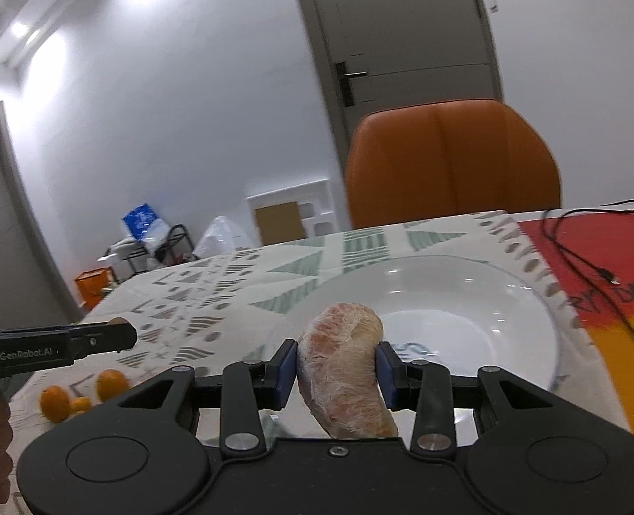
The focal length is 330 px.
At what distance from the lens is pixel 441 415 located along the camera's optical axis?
0.063 metres

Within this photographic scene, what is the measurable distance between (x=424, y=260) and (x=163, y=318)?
12.85 inches

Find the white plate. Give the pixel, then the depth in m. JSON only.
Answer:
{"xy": [522, 316], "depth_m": 0.201}

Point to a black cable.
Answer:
(601,271)

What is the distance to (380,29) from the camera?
127.2cm

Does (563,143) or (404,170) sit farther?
(563,143)

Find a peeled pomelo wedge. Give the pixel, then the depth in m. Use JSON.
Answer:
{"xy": [344, 365], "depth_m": 0.113}

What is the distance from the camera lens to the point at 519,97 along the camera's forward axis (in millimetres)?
1131

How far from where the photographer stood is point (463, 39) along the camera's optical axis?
1.212 m

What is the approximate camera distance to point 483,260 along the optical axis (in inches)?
12.42

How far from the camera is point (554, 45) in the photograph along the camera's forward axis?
709 mm

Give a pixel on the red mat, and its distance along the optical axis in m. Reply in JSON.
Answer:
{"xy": [601, 246], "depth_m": 0.284}

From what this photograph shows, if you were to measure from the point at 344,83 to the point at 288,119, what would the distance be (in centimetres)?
33.5

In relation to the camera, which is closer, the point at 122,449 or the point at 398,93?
the point at 122,449

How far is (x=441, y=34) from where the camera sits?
122.3 cm

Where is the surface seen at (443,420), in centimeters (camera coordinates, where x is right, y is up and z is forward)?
(2.7, -3.6, 6.1)

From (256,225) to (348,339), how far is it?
1707 millimetres

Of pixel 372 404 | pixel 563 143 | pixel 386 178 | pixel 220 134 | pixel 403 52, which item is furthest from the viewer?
pixel 220 134

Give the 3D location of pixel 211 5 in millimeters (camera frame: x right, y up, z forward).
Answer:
(-589, 1344, 1299)

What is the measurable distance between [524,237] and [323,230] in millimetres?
1472

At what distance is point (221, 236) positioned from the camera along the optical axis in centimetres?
166.9
